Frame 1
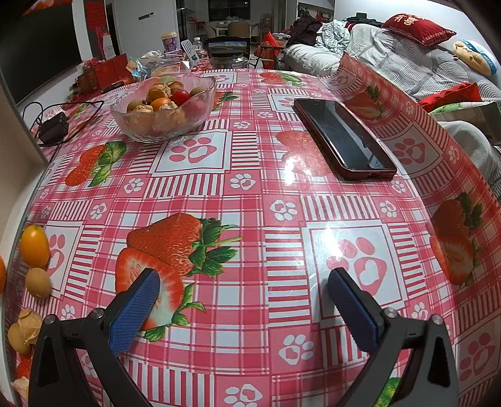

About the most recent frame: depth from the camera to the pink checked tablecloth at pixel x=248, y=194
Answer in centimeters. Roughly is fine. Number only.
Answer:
15
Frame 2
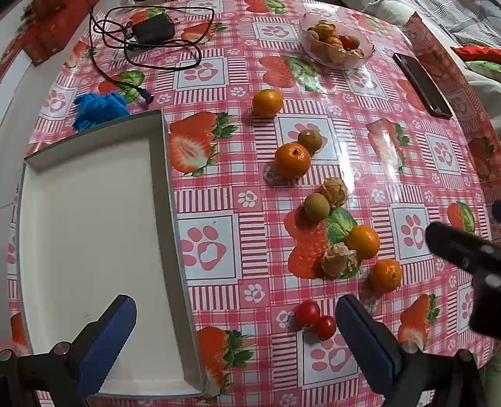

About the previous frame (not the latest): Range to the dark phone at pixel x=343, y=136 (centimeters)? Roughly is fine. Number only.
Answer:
20
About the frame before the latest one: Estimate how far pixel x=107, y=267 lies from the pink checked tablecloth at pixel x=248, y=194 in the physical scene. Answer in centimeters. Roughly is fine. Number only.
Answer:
12
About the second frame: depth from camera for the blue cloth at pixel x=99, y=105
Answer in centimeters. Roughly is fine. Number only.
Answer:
24
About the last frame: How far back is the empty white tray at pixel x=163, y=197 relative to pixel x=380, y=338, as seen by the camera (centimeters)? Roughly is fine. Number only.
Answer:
17
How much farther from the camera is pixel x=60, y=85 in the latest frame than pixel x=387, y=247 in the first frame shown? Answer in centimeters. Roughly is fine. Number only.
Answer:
15
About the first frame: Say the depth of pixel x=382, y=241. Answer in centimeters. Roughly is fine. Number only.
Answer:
13
